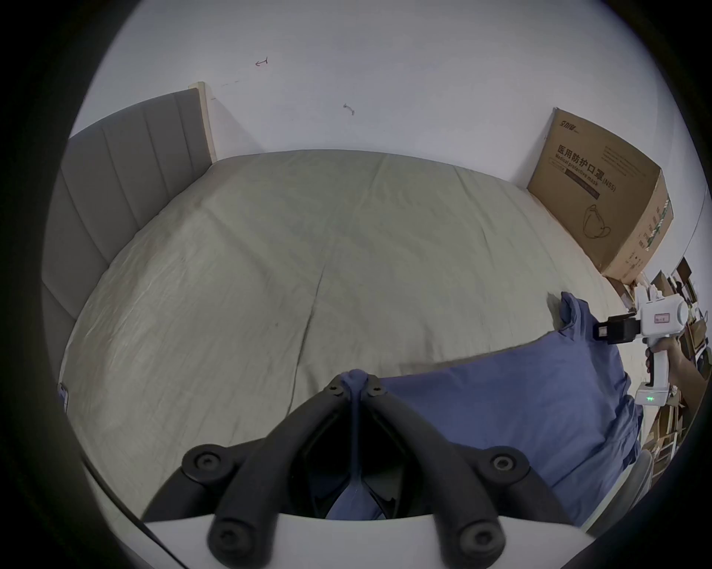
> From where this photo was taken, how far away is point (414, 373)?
20.4 cm
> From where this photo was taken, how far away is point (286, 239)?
32.7 cm
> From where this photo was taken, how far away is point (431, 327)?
24.3 cm
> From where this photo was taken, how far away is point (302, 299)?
25.7 cm
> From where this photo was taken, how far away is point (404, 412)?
7.2 cm
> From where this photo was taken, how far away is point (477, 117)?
57.8 cm
